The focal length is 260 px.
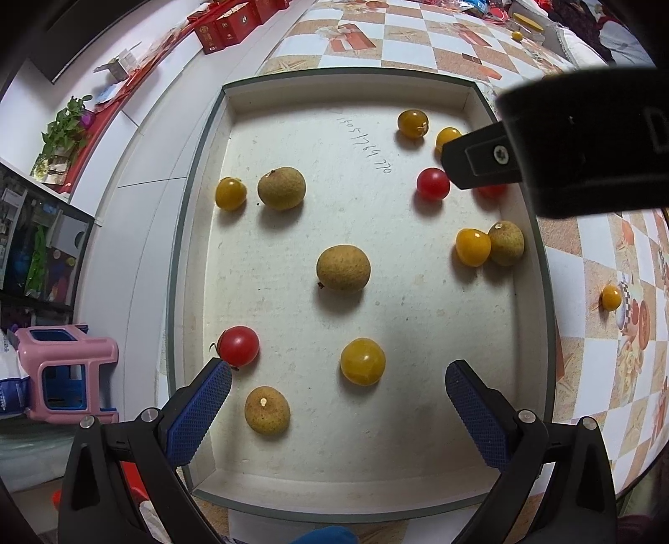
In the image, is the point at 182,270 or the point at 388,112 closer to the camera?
the point at 182,270

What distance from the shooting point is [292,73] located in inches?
5.75

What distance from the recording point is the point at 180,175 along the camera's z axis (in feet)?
2.822

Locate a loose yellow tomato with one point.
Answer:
(611, 297)

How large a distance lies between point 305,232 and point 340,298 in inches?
1.76

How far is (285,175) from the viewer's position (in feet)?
0.436

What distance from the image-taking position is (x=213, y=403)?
8.9cm

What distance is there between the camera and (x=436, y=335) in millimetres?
136

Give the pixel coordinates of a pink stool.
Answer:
(67, 368)

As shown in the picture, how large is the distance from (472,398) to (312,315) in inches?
3.63

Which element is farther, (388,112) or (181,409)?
(388,112)

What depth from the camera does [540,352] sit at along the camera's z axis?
4.39 inches

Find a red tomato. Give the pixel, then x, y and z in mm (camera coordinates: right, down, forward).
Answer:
[237, 346], at (-51, 31, 123)

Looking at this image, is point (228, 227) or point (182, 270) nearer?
point (182, 270)

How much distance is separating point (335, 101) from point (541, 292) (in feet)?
0.668

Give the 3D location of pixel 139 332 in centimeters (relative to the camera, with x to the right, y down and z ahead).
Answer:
(-74.1, 17.3, 74.9)

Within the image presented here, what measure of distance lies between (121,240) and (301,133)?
1.147m

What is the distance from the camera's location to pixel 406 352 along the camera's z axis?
0.444 ft

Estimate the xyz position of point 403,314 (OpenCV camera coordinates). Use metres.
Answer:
(0.037, 0.016, 0.139)

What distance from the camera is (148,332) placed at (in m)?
0.746

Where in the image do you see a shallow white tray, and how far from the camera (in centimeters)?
(201, 180), 14.2 centimeters
